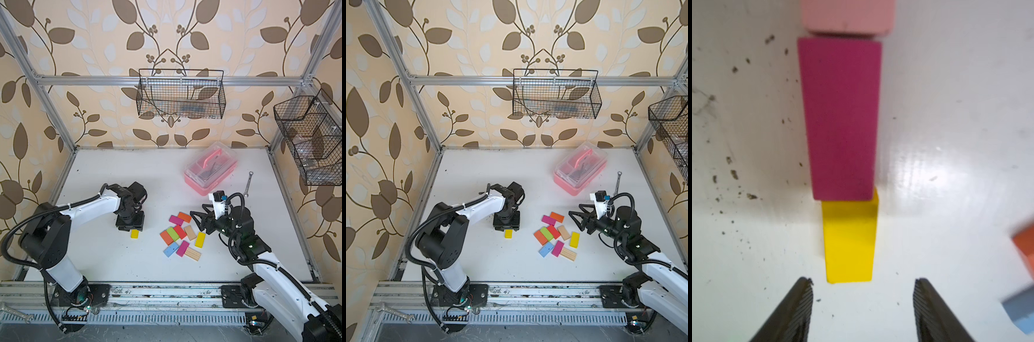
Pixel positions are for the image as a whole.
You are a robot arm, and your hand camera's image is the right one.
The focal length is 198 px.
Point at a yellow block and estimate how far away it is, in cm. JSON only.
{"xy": [848, 242], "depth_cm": 10.6}
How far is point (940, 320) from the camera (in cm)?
6.7
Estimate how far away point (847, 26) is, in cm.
6.3
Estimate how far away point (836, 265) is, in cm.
11.4
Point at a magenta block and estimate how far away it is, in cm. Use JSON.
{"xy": [841, 119], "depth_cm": 7.7}
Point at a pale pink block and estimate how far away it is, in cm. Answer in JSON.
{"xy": [846, 14], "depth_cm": 6.1}
